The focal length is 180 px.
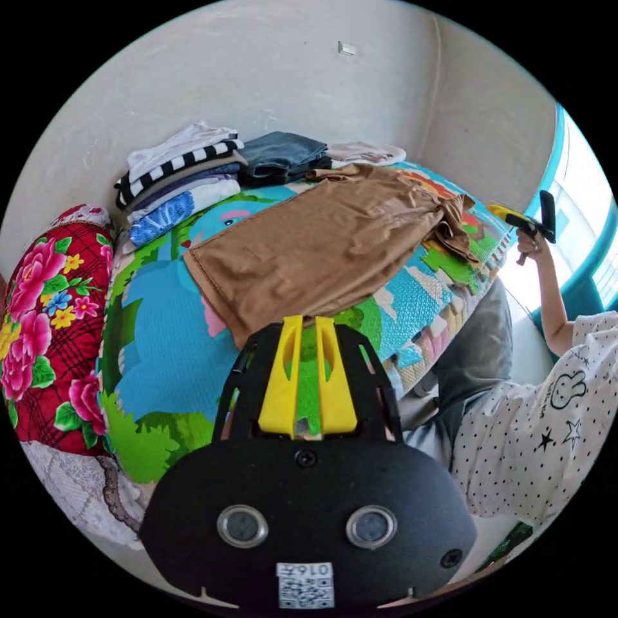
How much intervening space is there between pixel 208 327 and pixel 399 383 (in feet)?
1.207

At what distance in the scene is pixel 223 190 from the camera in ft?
1.687

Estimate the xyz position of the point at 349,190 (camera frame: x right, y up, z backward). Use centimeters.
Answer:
(13.6, 43.5, -53.7)

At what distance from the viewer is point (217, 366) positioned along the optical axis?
0.264 meters

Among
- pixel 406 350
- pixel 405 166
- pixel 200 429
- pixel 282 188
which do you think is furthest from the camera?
pixel 405 166

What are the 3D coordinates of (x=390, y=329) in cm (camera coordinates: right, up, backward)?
(13.8, -2.5, -29.5)

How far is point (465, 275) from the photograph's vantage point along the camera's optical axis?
1.150 ft

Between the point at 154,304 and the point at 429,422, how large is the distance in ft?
2.780

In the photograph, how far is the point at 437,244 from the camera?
399 mm

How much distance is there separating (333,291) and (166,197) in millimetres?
644

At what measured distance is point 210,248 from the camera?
40.5cm

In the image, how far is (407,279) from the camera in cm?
34.4

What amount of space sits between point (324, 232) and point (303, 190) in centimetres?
29.1

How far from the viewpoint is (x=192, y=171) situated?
0.408 meters

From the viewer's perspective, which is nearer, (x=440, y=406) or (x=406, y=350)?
(x=406, y=350)

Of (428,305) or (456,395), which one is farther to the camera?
(456,395)

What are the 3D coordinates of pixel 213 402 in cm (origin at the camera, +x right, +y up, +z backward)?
(-15.0, -13.3, -23.6)

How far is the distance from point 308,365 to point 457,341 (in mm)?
622

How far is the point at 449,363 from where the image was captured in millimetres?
564

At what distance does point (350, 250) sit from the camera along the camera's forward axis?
15.08 inches

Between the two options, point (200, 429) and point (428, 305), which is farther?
point (428, 305)

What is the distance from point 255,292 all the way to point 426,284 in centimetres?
35.2

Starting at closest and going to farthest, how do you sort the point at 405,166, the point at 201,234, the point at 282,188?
the point at 201,234, the point at 282,188, the point at 405,166
